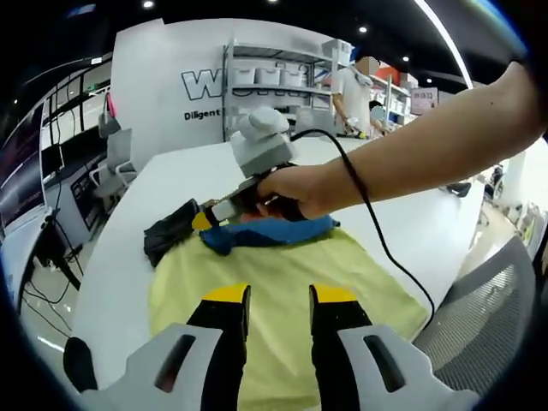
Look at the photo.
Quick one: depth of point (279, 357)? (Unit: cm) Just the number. 14.5
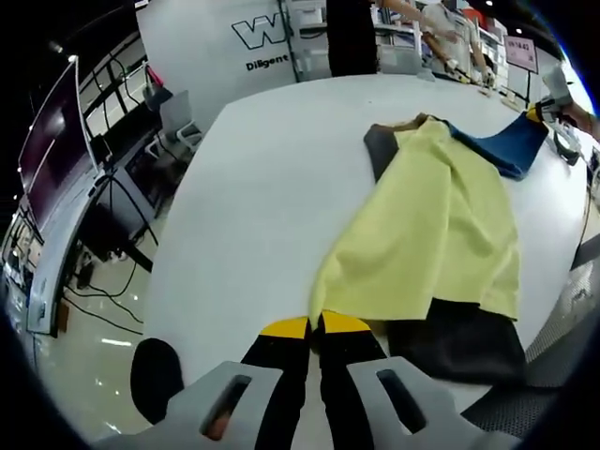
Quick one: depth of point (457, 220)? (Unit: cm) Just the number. 15.6
